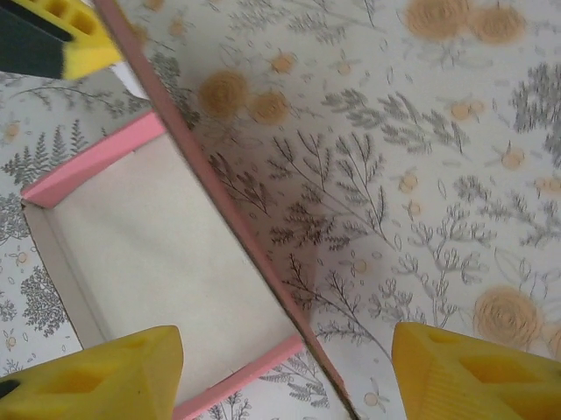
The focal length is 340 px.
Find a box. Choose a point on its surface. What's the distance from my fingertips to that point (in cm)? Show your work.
Where the fingertips would meet: pixel (287, 339), depth ≈ 9.3 cm
Box: pixel (138, 249), depth ≈ 27.7 cm
Forward = object depth - fingertip depth = 27.7 - 9.3 = 18.4 cm
Right of the fingertips ≈ -11.8 cm
Down from the fingertips ≈ -0.3 cm
Straight-line distance = sqrt(forward^2 + right^2 + down^2) = sqrt(18.4^2 + (-11.8)^2 + (-0.3)^2) = 21.9 cm
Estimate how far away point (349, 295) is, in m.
0.240
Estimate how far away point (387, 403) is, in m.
0.227
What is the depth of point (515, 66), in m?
0.235
